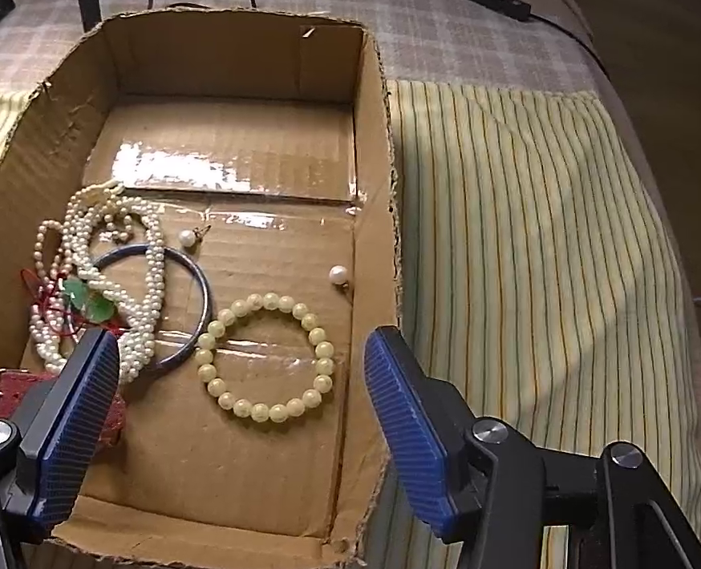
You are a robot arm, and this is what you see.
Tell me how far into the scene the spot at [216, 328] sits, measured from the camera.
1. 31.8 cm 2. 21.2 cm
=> 2
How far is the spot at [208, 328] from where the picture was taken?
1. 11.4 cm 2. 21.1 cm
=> 2
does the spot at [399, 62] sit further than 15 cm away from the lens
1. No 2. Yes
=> 2
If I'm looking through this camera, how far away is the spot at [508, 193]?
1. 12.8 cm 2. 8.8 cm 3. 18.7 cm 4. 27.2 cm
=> 4
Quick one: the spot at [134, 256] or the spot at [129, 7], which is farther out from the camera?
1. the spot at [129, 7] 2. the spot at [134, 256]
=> 1
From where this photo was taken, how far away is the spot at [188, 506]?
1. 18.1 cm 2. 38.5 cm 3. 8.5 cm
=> 1
